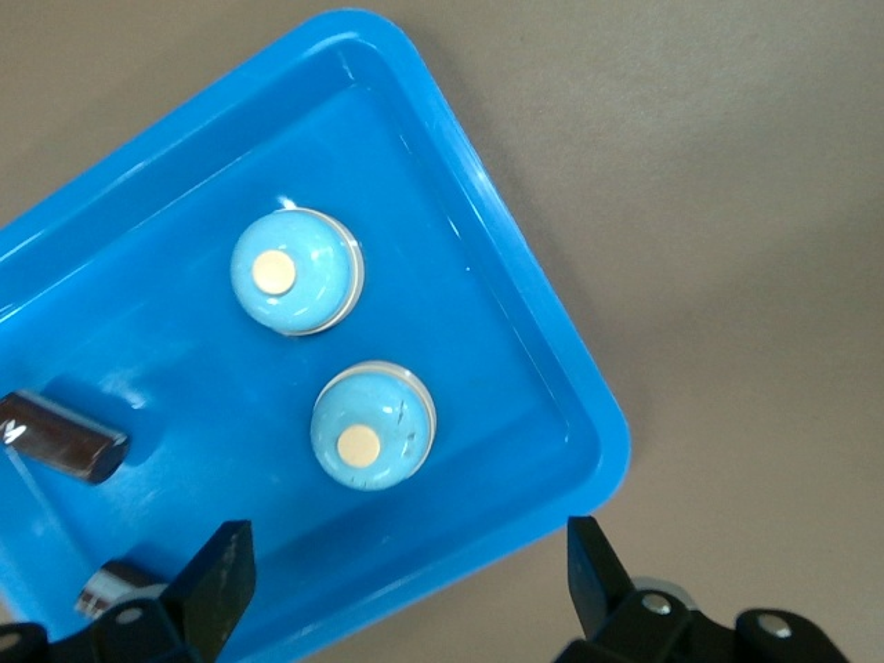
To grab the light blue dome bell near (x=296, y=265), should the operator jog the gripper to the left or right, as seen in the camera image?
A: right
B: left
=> B
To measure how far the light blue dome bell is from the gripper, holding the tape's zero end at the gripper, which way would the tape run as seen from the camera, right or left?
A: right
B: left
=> B
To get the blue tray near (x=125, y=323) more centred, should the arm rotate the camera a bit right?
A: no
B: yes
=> A
